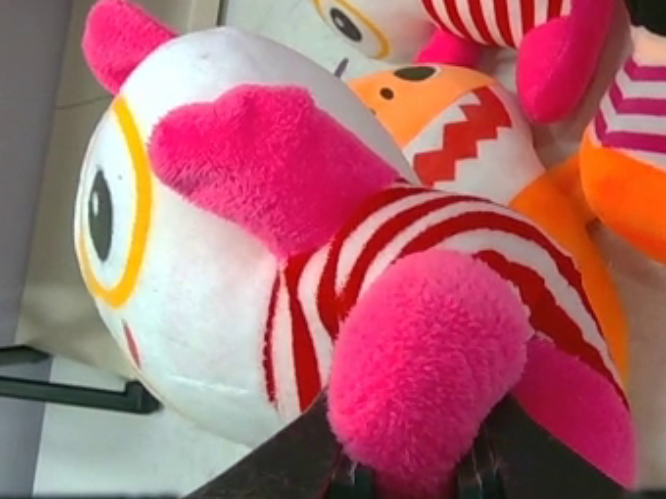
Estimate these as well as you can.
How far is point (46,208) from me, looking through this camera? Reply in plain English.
The distance between the lens and point (46,208) is 75.5cm.

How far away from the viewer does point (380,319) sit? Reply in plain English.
The z-distance from the camera to point (380,319) is 10.2cm.

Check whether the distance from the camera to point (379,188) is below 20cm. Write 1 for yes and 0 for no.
1

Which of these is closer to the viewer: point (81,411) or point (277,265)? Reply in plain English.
Weighing point (81,411) against point (277,265) for camera distance, the nearer is point (277,265).

